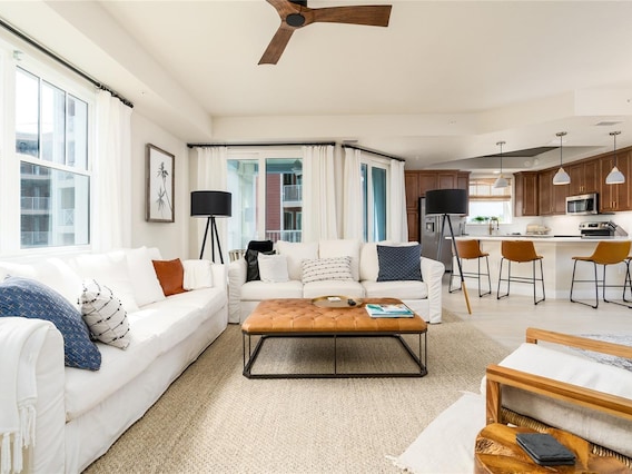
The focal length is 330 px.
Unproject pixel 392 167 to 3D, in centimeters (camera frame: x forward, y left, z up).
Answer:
(636, -145, 132)

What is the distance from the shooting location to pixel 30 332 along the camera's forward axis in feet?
3.90

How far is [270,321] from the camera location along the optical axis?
234 cm

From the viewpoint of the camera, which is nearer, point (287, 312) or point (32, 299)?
point (32, 299)

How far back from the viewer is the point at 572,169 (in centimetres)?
690

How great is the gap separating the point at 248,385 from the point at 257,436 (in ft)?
1.90

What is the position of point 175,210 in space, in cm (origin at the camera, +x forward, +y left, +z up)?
(493, 209, 39)

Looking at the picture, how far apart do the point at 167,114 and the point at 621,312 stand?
610cm

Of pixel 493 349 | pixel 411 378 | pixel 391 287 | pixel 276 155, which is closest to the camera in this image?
pixel 411 378

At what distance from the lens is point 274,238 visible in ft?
18.2

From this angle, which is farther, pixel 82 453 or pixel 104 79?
pixel 104 79

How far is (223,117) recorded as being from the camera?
499cm

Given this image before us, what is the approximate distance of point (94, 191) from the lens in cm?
324

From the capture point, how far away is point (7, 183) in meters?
2.31

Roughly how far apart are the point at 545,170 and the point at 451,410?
7.58 meters

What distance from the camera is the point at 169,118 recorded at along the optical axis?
13.4ft

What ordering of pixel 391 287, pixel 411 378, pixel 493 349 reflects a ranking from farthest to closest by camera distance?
pixel 391 287, pixel 493 349, pixel 411 378

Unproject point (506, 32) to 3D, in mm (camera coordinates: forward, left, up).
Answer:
(2902, -1651, 1767)

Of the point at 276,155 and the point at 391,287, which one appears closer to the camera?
the point at 391,287

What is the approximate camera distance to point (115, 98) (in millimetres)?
3266

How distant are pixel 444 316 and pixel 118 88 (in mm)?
4255

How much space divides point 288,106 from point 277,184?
1.33m

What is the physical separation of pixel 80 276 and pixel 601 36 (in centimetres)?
460
